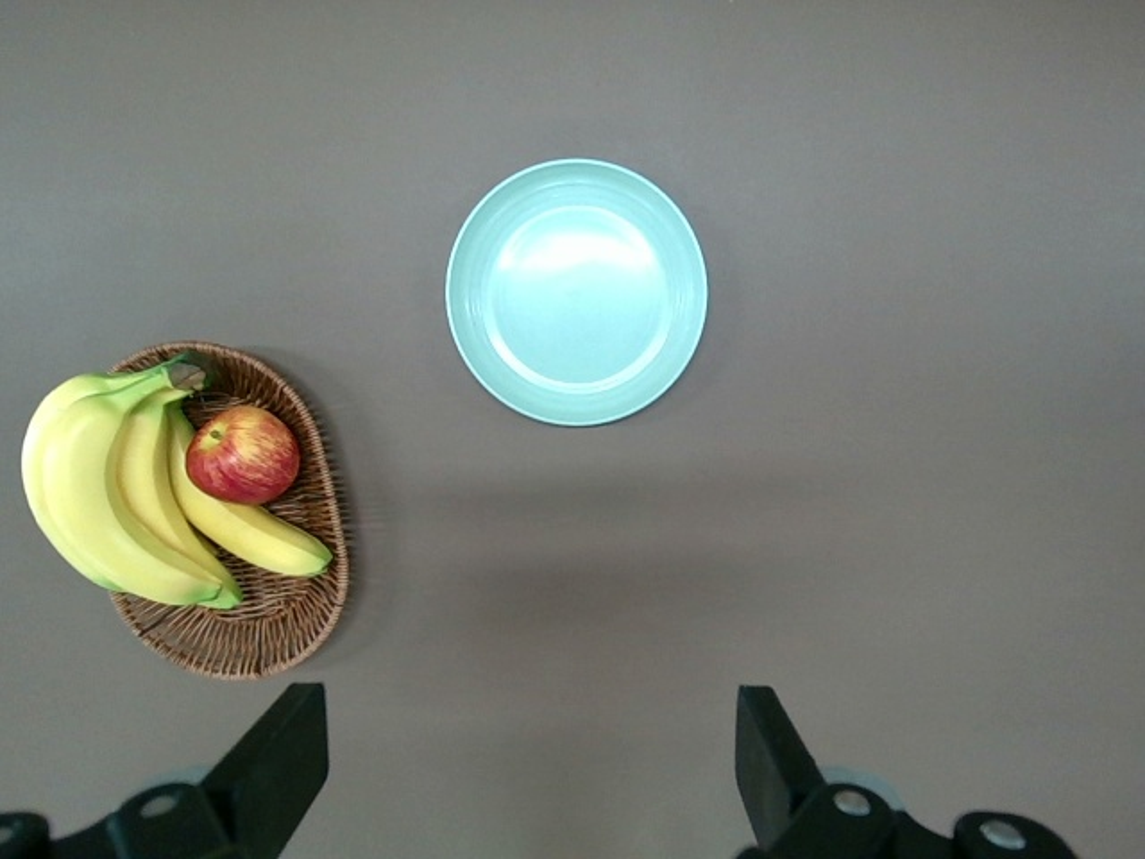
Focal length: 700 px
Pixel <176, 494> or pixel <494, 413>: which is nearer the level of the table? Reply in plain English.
Pixel <494, 413> is lower.
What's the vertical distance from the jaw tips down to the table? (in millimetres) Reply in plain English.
The tips are 401 mm up.
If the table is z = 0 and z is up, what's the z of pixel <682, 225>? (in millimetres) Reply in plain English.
Its height is 15 mm.
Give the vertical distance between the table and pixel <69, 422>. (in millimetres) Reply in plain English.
It's 111 mm up.
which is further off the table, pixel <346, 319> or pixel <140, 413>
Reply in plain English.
Pixel <140, 413> is higher.
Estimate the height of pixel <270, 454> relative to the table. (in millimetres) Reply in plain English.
It's 60 mm up.
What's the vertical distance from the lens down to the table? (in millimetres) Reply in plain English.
The camera is at 555 mm.
